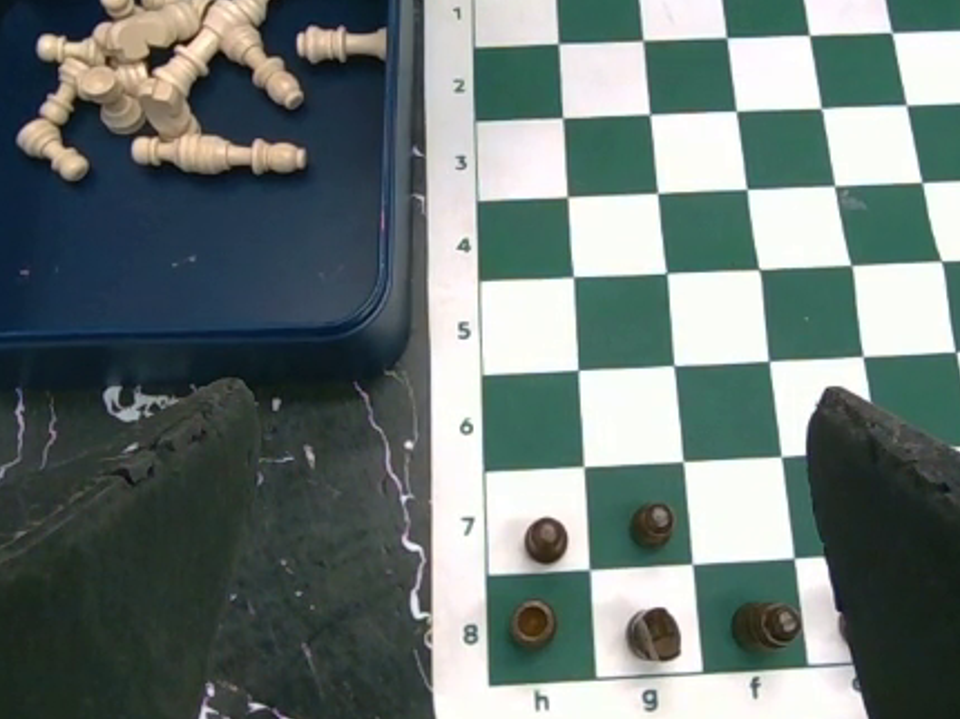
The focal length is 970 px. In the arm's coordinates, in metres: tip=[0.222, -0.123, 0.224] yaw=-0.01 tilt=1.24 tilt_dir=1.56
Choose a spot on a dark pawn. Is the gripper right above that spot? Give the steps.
Dark pawn: pixel (545, 539)
Where the gripper would land: (523, 549)
Error right in the picture ≈ 0.008 m
Error up in the picture ≈ 0.002 m
Picture right, in the arm's axes = (cos(yaw), sin(yaw)) = (cos(-0.01), sin(-0.01)) = (1.000, -0.010)
Picture up, in the arm's axes = (-sin(yaw), cos(yaw)) = (0.010, 1.000)
Move = error right × picture right + error up × picture up = 0.008 × (1.000, -0.010) + 0.002 × (0.010, 1.000) = (0.008, 0.002) m
New position = tip + move = (0.222, -0.123) + (0.008, 0.002) = (0.230, -0.121) m
Distance to move = √(0.008² + 0.002²) = 0.008 m
Lined up (within 0.02 m)? 0.008 < 0.02, so yes
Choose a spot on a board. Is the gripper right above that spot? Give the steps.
Board: pixel (822, 159)
Where the gripper would land: (523, 549)
Error right in the picture ≈ 0.122 m
Error up in the picture ≈ 0.158 m
Picture right, in the arm's axes = (cos(yaw), sin(yaw)) = (cos(-0.01), sin(-0.01)) = (1.000, -0.010)
Picture up, in the arm's axes = (-sin(yaw), cos(yaw)) = (0.010, 1.000)
Move = error right × picture right + error up × picture up = 0.122 × (1.000, -0.010) + 0.158 × (0.010, 1.000) = (0.124, 0.157) m
New position = tip + move = (0.222, -0.123) + (0.124, 0.157) = (0.346, 0.034) m
Distance to move = √(0.124² + 0.157²) = 0.200 m
Lined up (within 0.02 m)? 0.200 ≥ 0.02, so no
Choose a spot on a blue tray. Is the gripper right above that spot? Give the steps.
Blue tray: pixel (146, 275)
Where the gripper would land: (523, 549)
Error right in the picture ≈ -0.150 m
Error up in the picture ≈ 0.104 m
Picture right, in the arm's axes = (cos(yaw), sin(yaw)) = (cos(-0.01), sin(-0.01)) = (1.000, -0.010)
Picture up, in the arm's axes = (-sin(yaw), cos(yaw)) = (0.010, 1.000)
Move = error right × picture right + error up × picture up = -0.150 × (1.000, -0.010) + 0.104 × (0.010, 1.000) = (-0.149, 0.105) m
New position = tip + move = (0.222, -0.123) + (-0.149, 0.105) = (0.073, -0.018) m
Distance to move = √((-0.149)² + 0.105²) = 0.182 m
Lined up (within 0.02 m)? 0.182 ≥ 0.02, so no
